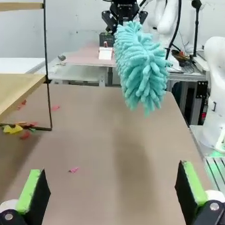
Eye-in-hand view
depth from camera for the small coloured scraps seen at x=16, y=129
(in m)
The depth is 0.64m.
What's the additional depth of the spot at pixel x=55, y=1 compared with the spot at pixel x=207, y=123? (in m)
About 2.32m.
What's the as-the-crow-flies distance from the spot at pixel x=140, y=141 to the small coloured scraps seen at x=16, y=129? (in m)
Close to 0.34m.
What's the spatial distance between the spot at pixel x=207, y=123 and the spot at pixel x=61, y=81? (in m)
About 1.46m.
distance from the spot at pixel x=65, y=204 to the spot at pixel x=99, y=80? (in m)
Straight line: 1.56m.
